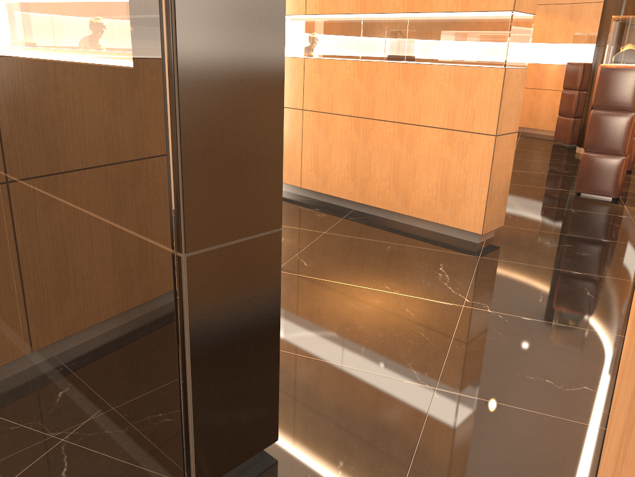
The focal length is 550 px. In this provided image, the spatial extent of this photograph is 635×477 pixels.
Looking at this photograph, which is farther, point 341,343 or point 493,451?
point 341,343

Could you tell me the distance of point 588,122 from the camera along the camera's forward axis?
6335 millimetres

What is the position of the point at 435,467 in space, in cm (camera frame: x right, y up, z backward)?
(46, -89, -214)

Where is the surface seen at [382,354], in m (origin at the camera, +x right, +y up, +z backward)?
(0.35, -0.62, -2.94)

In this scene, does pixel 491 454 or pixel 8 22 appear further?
pixel 491 454

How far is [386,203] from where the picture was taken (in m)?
5.26

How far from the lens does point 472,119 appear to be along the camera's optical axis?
4.48 m

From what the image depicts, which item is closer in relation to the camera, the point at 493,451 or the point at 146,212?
the point at 146,212

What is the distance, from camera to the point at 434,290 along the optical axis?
3761mm

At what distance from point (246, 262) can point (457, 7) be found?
3.46m

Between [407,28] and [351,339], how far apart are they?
9.62ft

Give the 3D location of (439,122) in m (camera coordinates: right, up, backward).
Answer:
(1.04, 0.99, -4.69)

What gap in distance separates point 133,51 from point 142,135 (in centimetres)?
21

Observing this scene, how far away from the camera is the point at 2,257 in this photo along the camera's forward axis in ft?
3.87

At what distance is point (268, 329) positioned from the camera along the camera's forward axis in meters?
1.97

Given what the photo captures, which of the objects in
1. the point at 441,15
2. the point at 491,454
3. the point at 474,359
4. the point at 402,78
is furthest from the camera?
the point at 402,78

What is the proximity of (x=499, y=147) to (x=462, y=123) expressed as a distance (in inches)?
14.1

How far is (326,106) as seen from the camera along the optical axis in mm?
5507

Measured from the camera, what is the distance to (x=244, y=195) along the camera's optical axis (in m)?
1.73

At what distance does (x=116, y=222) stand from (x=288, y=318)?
1.96 meters

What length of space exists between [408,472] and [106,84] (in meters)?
1.72

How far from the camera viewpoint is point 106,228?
139cm

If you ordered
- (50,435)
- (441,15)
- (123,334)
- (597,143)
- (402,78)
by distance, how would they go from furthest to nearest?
(597,143) → (402,78) → (441,15) → (123,334) → (50,435)
